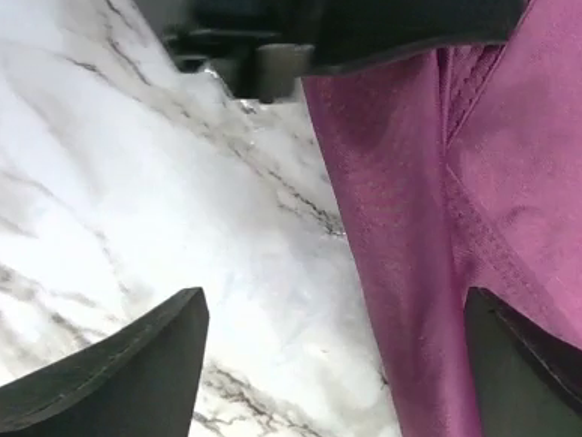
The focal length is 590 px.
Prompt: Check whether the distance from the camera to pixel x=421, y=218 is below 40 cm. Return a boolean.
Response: true

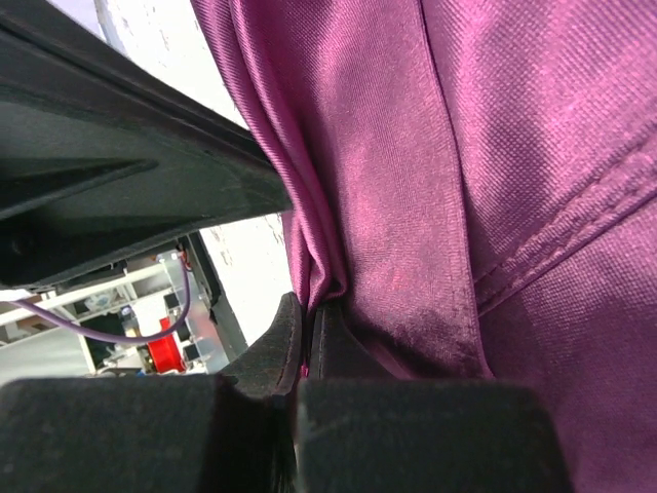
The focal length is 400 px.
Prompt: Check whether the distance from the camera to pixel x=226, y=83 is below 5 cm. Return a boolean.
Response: false

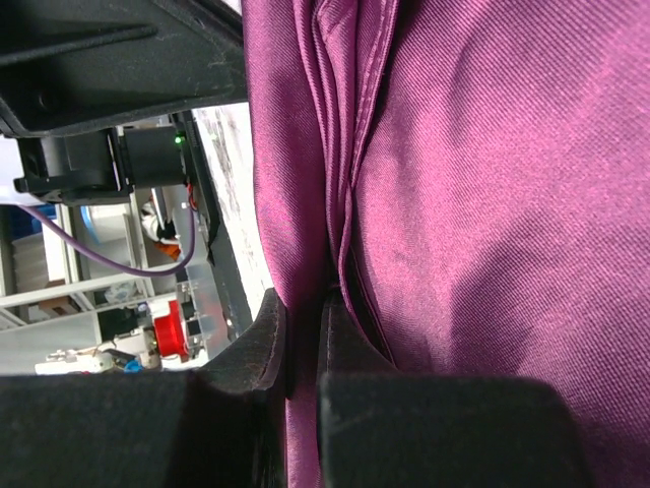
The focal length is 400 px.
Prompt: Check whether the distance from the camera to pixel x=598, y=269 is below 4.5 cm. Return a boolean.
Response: false

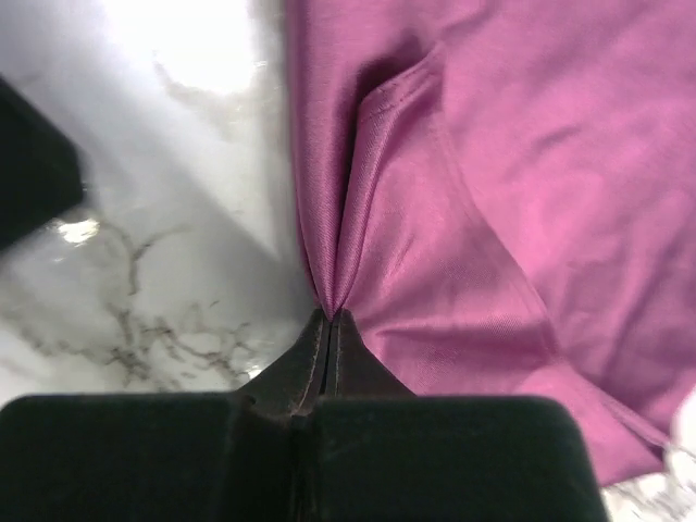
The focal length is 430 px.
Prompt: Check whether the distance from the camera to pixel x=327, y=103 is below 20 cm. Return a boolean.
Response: true

